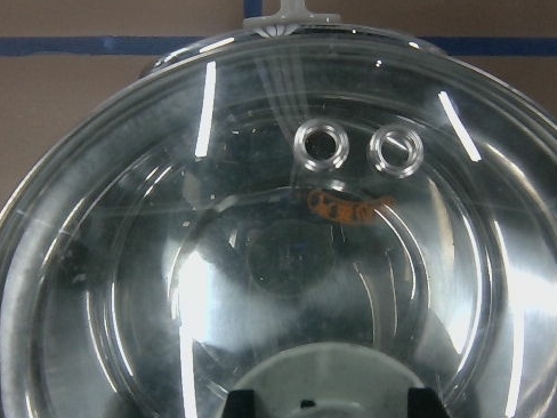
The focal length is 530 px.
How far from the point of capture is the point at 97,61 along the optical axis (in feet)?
0.953

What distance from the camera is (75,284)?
0.715 ft

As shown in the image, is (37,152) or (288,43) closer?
(288,43)

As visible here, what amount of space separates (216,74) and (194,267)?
113 millimetres

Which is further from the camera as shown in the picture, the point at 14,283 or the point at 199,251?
the point at 199,251

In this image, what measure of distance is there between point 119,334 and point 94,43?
0.154 metres

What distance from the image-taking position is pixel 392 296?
27.0 cm

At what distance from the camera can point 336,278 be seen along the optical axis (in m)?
0.267

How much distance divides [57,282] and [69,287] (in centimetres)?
1.2

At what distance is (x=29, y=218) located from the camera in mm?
178

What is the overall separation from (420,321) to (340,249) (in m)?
0.058

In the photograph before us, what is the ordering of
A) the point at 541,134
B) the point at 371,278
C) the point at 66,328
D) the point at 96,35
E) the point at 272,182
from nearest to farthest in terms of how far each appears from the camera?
1. the point at 541,134
2. the point at 66,328
3. the point at 272,182
4. the point at 371,278
5. the point at 96,35

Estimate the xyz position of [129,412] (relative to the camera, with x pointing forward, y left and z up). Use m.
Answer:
(0.247, 0.070, -0.096)

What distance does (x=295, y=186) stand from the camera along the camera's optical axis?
0.818 feet

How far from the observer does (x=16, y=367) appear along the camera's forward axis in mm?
182

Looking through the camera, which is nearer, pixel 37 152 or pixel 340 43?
pixel 340 43

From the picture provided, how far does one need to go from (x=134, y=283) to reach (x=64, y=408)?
6.6cm

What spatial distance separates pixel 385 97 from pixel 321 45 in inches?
1.23

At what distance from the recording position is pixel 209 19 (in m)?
0.287

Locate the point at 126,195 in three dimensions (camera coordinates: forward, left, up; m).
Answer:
(0.216, 0.062, 0.005)

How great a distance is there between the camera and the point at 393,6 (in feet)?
0.940

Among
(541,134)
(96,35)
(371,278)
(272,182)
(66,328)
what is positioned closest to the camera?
(541,134)

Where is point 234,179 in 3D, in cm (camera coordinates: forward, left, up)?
(24.4, 2.0, 1.3)
